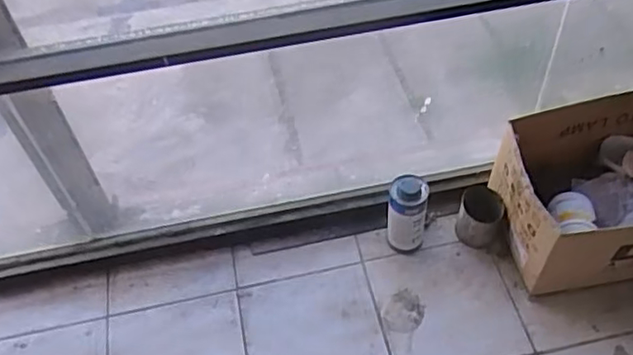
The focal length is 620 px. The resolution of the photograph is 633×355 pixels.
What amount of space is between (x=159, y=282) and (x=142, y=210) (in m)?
0.22

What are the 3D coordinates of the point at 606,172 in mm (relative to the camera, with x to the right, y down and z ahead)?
(685, -13, 1458)

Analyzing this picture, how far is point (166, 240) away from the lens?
5.196 ft

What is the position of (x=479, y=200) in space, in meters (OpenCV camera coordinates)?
(0.399, 0.056, 1.507)

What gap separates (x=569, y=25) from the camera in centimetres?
131.3

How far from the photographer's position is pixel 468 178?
1.57m

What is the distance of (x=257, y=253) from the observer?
5.108 feet

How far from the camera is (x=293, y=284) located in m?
1.49

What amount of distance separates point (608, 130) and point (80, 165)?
123.4 cm

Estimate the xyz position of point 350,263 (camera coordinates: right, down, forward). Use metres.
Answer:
(0.084, 0.212, 1.512)

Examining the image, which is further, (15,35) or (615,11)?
(615,11)

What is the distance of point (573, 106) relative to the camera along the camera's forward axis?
1399 mm

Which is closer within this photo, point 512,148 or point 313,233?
point 512,148

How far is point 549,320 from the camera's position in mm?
1371

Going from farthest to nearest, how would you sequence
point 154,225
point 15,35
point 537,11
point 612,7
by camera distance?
point 537,11 > point 154,225 > point 612,7 > point 15,35

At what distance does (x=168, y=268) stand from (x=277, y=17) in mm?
737

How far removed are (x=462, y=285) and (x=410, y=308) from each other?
0.454ft

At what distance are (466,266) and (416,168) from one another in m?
0.30

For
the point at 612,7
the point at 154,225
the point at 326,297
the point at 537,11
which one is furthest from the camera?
the point at 537,11

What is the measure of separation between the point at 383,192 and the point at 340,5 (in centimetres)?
57.9

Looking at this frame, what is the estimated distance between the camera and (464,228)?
1.49 meters

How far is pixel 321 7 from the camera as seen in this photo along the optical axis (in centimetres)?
114.4

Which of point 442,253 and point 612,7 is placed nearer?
point 612,7
